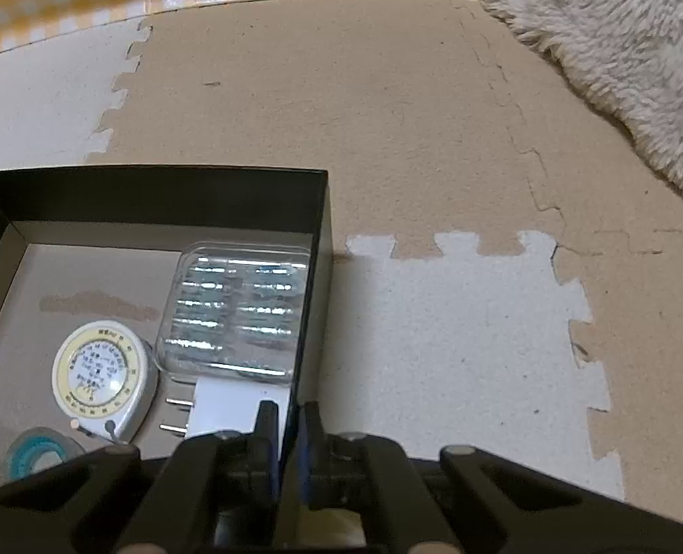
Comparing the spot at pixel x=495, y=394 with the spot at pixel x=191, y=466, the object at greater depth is the spot at pixel x=495, y=394.
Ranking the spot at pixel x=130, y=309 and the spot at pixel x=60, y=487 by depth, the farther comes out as the spot at pixel x=130, y=309.
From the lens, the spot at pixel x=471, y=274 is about 25.6cm away.
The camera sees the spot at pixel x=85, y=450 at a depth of 20.4cm.
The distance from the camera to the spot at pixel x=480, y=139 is 30.7cm.
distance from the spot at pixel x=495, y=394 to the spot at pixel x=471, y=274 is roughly 6.5cm
